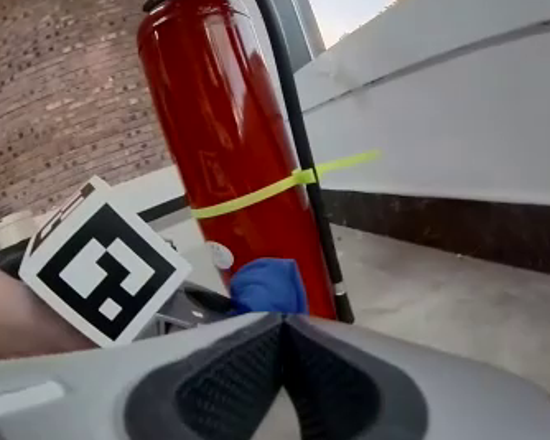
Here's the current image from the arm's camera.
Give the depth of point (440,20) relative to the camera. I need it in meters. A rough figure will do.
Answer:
0.21 m
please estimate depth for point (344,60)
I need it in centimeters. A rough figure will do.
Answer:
37 cm
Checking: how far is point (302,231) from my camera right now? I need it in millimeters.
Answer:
247 mm
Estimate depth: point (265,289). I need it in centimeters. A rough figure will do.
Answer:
22 cm
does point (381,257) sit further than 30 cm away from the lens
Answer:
Yep
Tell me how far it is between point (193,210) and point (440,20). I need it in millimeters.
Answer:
371 mm
